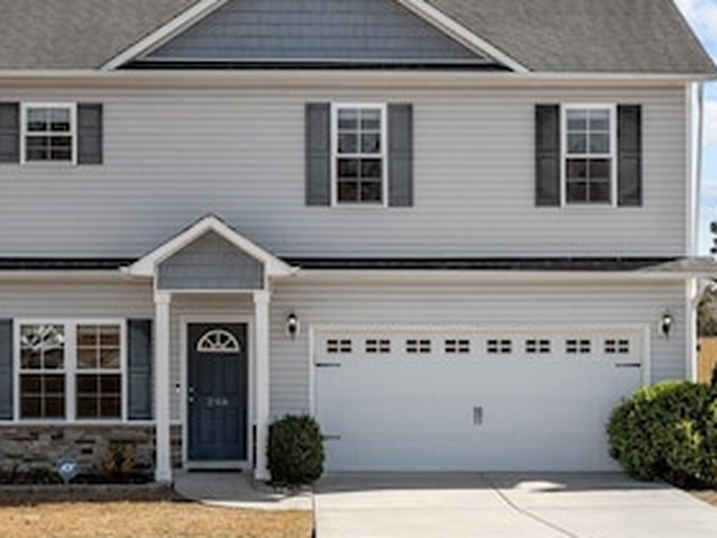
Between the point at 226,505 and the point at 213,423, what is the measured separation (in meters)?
3.13

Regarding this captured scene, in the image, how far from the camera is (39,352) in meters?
18.3

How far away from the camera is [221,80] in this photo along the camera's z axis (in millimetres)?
18381

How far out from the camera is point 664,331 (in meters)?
18.7

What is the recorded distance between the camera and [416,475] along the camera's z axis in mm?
18098

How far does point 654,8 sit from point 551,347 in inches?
210

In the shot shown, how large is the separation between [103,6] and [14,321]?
194 inches

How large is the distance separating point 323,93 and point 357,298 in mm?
2818

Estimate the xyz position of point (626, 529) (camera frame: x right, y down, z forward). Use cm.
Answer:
(266, 259, 1335)

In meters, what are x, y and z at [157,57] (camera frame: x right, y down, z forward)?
(-2.71, -2.83, 18.30)

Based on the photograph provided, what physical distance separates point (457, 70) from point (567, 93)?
159 centimetres

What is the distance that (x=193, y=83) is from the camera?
18.4 metres

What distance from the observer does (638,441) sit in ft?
57.9

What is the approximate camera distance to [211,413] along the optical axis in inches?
729

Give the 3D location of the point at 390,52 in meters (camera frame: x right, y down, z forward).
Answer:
(0.43, -2.93, 18.63)

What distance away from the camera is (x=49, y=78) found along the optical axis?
1818cm

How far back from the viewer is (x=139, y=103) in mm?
18438

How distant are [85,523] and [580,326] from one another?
775 centimetres
